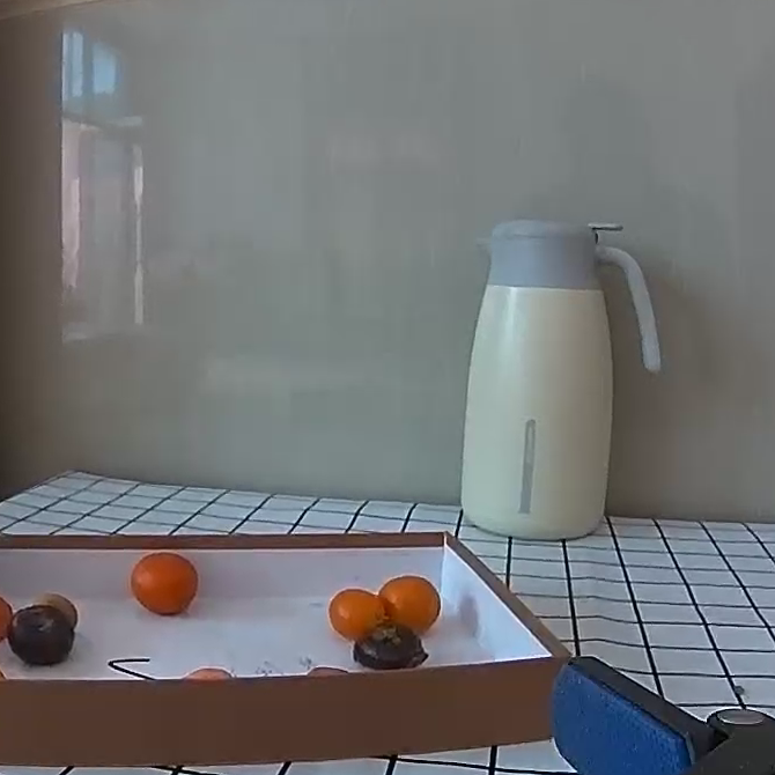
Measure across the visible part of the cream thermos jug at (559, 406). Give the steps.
True span ≈ 27.2 cm
Endpoints: (545, 538), (580, 225)
Apparent span = √((580 - 545)² + (538 - 225)²) = 315 px
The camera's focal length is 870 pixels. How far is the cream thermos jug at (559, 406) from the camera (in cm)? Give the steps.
Distance = focal length · true span / apparent span = 870 · 27.2 / 315 = 75.1 cm
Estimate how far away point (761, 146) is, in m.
0.72
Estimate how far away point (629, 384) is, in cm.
79.7
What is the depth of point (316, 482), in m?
0.90
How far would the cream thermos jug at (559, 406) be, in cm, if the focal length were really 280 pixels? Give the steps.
Distance = focal length · true span / apparent span = 280 · 27.2 / 315 = 24.2 cm
